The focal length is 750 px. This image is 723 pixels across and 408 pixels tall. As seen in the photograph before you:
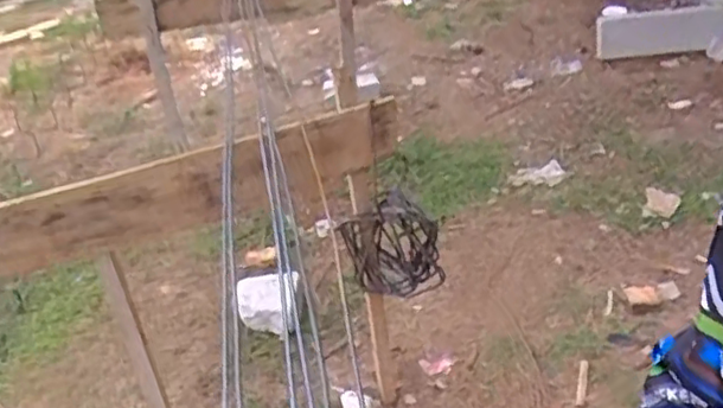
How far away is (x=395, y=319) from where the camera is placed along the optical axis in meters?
2.239

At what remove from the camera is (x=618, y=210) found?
2541 mm

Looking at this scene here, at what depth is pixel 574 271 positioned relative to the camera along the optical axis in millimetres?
2281

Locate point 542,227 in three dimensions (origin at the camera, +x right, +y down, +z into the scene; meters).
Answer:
(0.608, 0.078, 2.518)

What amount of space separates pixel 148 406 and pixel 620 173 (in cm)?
181.4

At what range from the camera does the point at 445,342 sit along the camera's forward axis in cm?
210.5

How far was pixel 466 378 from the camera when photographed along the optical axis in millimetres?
1970

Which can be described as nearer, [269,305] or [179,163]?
[179,163]

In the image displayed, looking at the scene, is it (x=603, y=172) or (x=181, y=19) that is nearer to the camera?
(x=181, y=19)

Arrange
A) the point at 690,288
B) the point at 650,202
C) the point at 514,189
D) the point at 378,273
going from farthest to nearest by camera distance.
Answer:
1. the point at 514,189
2. the point at 650,202
3. the point at 690,288
4. the point at 378,273

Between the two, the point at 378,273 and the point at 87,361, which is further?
the point at 87,361

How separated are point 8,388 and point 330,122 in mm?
1341

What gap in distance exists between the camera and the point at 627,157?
9.238 feet

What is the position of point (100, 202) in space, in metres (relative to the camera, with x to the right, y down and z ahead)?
(-0.494, -0.003, 1.417)

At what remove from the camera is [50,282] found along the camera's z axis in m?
2.512

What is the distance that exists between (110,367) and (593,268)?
1.463 meters

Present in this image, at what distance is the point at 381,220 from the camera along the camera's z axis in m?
1.604

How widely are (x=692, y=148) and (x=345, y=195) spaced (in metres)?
1.272

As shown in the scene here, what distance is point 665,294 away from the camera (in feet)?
6.938

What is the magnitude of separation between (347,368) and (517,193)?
40.55 inches

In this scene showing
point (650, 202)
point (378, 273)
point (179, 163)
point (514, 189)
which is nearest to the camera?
point (179, 163)

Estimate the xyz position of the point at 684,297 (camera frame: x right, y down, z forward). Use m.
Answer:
(0.900, 0.259, 2.088)

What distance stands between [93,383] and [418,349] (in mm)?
939
